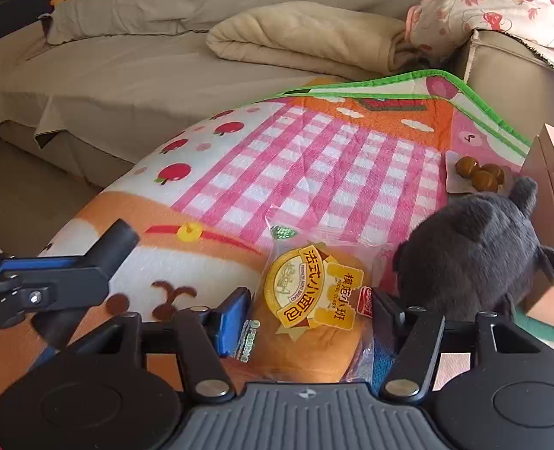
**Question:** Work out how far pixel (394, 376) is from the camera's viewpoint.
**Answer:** approx. 5.9 cm

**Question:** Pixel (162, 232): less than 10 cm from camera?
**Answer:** no

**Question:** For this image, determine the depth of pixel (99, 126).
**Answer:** approx. 75.8 cm

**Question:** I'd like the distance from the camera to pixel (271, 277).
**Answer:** approx. 14.0 cm

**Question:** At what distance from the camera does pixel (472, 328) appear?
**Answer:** approx. 8.0 cm

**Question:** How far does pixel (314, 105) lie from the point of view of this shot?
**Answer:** approx. 35.9 cm

